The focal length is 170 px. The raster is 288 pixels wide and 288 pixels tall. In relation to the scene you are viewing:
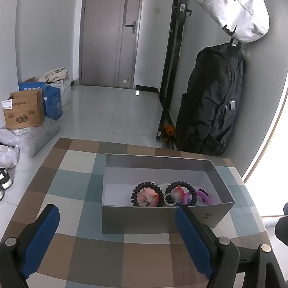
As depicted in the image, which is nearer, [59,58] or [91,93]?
[59,58]

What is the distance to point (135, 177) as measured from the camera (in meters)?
0.267

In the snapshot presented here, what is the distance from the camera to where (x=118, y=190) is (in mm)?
256

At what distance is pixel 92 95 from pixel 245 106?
1879mm

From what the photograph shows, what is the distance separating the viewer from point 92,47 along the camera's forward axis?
81.32 inches

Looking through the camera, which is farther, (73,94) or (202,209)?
(73,94)

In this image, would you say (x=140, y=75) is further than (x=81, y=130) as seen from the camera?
Yes

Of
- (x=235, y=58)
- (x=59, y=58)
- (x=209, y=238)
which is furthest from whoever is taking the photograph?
(x=59, y=58)

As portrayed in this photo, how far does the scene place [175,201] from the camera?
0.755ft

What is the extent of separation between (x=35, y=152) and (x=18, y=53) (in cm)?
83.4

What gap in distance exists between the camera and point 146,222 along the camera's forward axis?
183 millimetres

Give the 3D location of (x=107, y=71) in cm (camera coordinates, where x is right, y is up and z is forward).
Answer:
(-50.9, 110.4, 228.4)

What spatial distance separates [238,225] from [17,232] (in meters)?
0.351

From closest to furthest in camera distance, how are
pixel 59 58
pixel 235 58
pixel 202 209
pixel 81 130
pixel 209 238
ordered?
pixel 209 238, pixel 202 209, pixel 235 58, pixel 81 130, pixel 59 58

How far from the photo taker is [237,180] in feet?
1.116

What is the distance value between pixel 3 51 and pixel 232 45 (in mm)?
1277

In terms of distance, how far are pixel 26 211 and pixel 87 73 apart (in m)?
2.501

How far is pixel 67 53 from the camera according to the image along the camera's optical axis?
1830 mm

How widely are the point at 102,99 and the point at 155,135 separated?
91.8 centimetres

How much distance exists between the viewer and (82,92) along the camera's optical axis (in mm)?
2015

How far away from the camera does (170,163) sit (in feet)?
0.863

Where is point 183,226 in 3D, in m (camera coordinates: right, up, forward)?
(0.027, -0.051, 0.094)

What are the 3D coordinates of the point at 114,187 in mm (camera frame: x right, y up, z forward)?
(-47, -71, 260)
